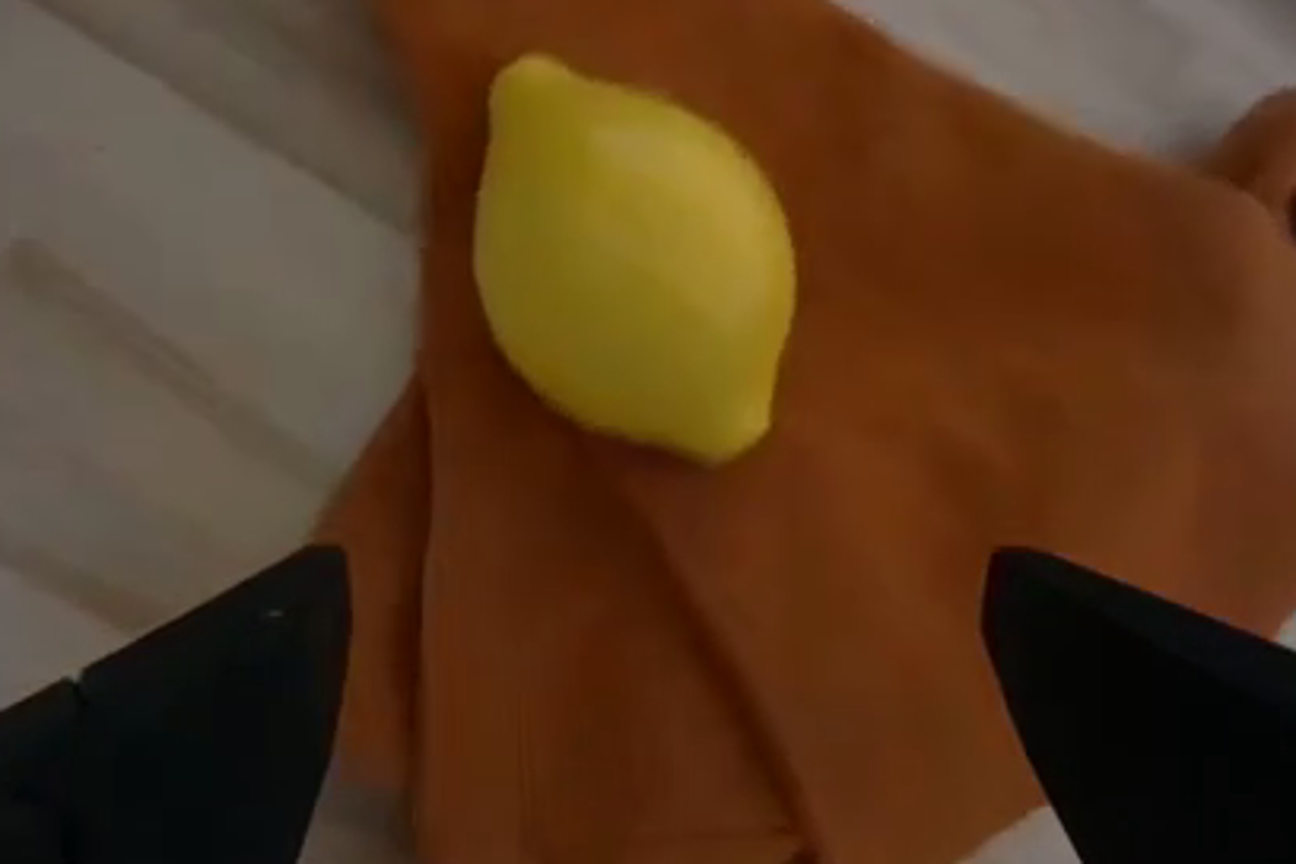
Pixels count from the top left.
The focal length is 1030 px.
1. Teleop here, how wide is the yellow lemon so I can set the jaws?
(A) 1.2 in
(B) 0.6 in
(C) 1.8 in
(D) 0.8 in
C
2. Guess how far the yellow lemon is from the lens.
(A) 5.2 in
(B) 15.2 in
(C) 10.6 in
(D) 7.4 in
A
